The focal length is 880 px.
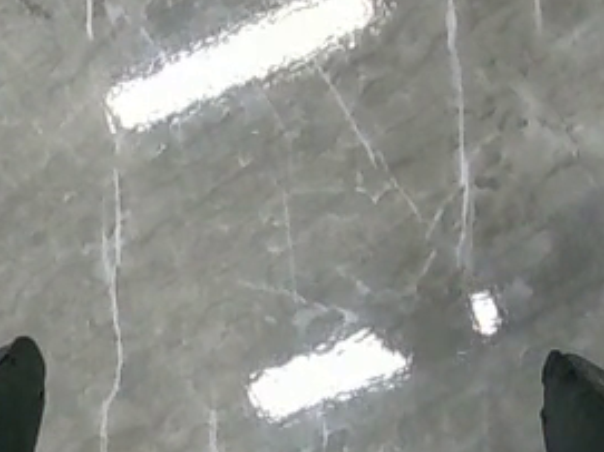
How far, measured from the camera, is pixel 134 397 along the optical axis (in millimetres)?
341

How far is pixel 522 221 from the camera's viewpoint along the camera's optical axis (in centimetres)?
31.5

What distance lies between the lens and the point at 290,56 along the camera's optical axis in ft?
1.04

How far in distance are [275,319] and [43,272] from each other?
0.09 meters

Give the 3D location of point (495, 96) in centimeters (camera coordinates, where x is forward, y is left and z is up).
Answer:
(31.1, -6.9, 4.6)

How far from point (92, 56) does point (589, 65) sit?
0.18m

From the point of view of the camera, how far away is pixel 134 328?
0.34m

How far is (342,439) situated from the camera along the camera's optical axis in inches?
13.10

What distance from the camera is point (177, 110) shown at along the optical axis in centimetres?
32.5

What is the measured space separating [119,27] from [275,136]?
0.07 meters

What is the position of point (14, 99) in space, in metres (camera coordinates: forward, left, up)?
(0.332, 0.108, 0.047)

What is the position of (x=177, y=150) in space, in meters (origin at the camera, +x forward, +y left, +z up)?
(0.327, 0.046, 0.028)

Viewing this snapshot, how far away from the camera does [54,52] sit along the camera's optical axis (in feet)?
1.07

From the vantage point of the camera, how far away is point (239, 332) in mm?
332

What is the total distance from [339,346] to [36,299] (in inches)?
4.69

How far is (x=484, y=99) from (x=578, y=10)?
0.144 feet

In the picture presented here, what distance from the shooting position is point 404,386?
327mm

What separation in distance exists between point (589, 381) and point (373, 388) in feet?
0.69
